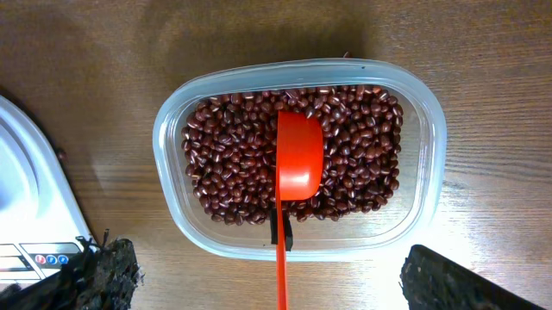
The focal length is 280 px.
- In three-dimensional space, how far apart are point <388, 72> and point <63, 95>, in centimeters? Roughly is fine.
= 26
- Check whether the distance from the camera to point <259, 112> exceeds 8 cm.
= yes
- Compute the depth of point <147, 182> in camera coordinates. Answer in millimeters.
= 261
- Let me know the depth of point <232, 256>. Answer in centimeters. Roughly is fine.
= 18
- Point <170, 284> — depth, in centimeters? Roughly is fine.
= 31
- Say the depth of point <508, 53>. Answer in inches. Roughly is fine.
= 7
